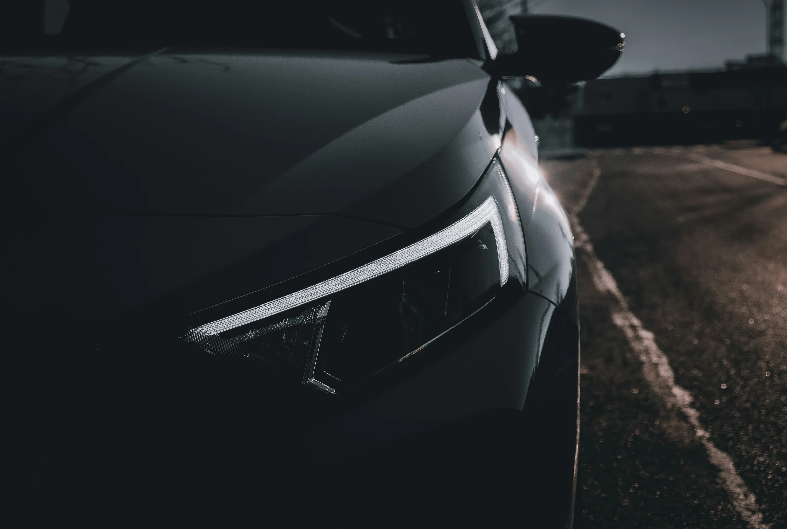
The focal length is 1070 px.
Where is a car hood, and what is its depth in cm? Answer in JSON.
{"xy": [244, 135], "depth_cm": 174.3}
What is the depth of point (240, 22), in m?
2.560
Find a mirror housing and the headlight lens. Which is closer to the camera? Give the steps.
Mirror housing: at (559, 49), depth ≈ 252.5 cm
Headlight lens: at (382, 298), depth ≈ 152.5 cm
Depths: 152.5 < 252.5
Closer: headlight lens
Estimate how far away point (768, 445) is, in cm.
303.3
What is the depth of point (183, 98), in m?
1.869
